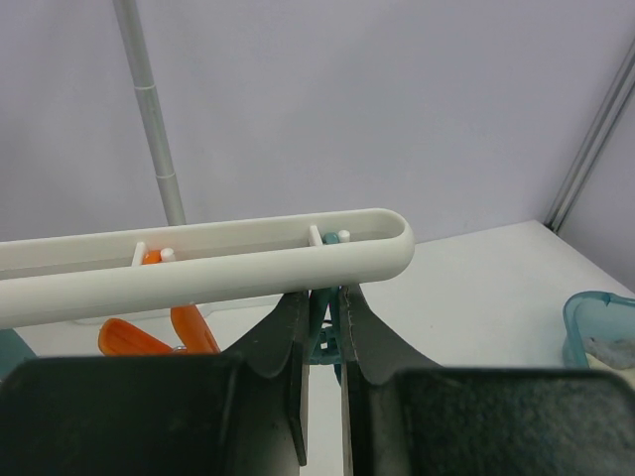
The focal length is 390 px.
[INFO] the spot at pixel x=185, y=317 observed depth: 5 inches
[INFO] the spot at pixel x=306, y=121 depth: 22 inches
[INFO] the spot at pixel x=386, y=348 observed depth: 3 inches
